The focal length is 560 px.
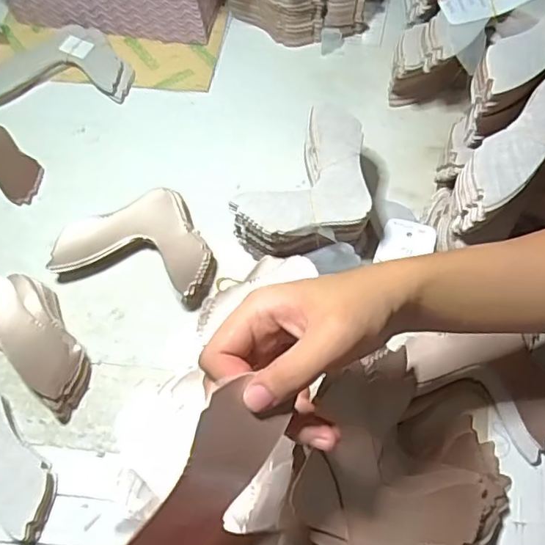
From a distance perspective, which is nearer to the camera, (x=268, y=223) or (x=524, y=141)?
(x=524, y=141)

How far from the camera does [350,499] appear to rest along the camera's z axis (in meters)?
0.408

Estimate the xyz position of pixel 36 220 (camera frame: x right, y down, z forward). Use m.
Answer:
(-0.252, -0.057, 0.628)

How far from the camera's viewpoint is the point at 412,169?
0.621 meters

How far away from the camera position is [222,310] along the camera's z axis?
1.702 feet

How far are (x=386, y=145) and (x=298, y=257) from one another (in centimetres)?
19.3

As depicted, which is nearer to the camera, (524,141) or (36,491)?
(524,141)

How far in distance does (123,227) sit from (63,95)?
23.4 cm

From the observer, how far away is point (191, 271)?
0.548 meters

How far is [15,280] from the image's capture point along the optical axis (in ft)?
1.823

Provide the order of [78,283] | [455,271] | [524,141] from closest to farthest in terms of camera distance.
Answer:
1. [455,271]
2. [524,141]
3. [78,283]

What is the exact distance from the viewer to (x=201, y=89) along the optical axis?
0.688 m

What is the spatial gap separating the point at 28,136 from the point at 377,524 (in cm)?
56.3

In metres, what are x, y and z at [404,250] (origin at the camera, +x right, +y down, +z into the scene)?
(0.131, -0.022, 0.547)

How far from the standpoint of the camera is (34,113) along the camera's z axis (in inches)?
27.16

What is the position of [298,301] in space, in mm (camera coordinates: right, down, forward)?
(16, 16, 324)

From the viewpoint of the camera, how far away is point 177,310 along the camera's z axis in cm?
57.1

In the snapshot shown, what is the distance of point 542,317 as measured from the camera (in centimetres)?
36.7

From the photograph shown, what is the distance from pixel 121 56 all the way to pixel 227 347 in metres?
0.534

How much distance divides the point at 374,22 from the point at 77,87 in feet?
1.259

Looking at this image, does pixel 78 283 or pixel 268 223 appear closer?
pixel 268 223

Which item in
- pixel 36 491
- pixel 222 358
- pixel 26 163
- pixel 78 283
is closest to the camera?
pixel 222 358

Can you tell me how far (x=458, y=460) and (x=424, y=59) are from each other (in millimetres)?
390
